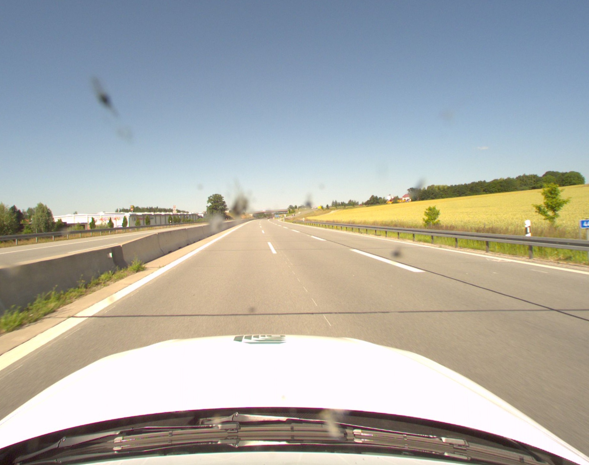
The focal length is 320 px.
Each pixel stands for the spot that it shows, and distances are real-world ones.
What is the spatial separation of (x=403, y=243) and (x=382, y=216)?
62441 mm

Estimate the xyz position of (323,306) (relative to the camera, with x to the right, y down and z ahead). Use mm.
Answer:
(449, 1228, 5565)

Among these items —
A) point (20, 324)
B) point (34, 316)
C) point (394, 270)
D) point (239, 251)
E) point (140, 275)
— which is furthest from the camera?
point (239, 251)

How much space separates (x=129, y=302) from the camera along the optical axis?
18.3ft

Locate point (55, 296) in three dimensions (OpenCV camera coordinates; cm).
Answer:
(-446, 119, 541)

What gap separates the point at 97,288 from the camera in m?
6.61

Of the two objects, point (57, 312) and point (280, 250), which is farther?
point (280, 250)

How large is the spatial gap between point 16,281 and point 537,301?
8999mm

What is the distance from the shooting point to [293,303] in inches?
223

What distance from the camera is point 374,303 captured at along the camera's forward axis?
5.72m

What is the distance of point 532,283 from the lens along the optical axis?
7.68m

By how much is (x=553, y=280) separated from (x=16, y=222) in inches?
3824

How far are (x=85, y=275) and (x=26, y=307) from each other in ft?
8.06

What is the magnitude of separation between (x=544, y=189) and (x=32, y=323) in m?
19.1

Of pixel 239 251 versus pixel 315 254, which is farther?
pixel 239 251

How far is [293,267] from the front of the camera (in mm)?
9646

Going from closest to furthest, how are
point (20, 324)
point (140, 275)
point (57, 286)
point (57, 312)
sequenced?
1. point (20, 324)
2. point (57, 312)
3. point (57, 286)
4. point (140, 275)

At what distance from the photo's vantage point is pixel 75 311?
4.97m

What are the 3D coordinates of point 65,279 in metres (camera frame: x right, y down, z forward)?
(-4.92, 1.00, 6.26)

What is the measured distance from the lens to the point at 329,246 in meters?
16.6

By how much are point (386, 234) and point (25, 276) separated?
21876 millimetres

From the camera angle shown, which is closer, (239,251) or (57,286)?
(57,286)

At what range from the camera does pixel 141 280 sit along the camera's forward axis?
24.9 feet
